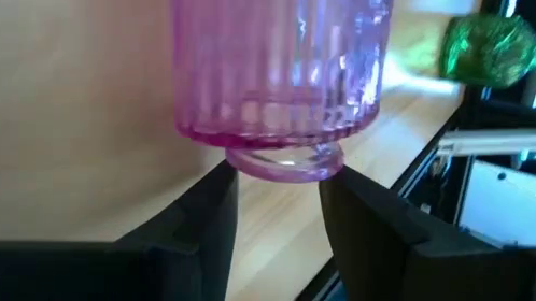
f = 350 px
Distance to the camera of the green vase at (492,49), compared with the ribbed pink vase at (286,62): farther.
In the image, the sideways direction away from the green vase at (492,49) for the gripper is left.
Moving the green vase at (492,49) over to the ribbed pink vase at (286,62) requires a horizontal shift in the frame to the left.
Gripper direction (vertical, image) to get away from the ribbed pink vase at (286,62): down.
